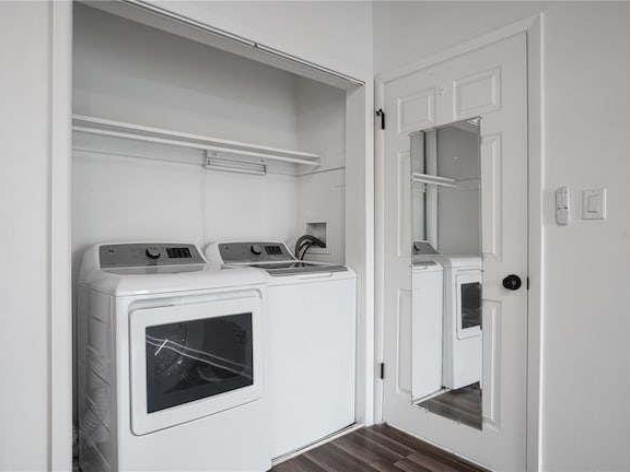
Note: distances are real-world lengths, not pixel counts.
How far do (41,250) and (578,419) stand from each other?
7.02 ft

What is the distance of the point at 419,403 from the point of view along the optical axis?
221 cm

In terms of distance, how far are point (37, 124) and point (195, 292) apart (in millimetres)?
813

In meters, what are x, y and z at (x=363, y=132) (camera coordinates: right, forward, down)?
(0.29, 2.38, -0.62)

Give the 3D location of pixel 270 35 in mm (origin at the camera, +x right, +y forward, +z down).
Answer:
(-222, 1980, -1004)

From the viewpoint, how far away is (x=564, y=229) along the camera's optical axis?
1.64m

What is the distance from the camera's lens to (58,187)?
1.36 metres

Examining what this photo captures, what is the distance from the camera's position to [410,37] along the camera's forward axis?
2235mm

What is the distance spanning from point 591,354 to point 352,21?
211 centimetres

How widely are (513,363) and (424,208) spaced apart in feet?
2.88

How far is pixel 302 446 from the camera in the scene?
2134 millimetres

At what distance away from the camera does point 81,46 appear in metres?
2.12

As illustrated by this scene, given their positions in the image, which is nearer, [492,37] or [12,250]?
[12,250]

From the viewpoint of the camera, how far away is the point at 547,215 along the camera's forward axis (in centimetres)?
170

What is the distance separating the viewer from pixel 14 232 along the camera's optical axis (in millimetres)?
1293

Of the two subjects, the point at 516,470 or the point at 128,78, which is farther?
the point at 128,78

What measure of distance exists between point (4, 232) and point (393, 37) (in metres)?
2.15

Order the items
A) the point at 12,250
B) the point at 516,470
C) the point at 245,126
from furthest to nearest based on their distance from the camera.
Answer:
the point at 245,126
the point at 516,470
the point at 12,250

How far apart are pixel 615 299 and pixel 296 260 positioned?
5.64ft

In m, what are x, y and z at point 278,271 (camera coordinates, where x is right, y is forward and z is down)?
(-0.19, 2.07, 0.19)

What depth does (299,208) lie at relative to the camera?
3013 millimetres

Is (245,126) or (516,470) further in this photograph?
(245,126)

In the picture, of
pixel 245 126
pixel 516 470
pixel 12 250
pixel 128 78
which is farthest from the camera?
pixel 245 126
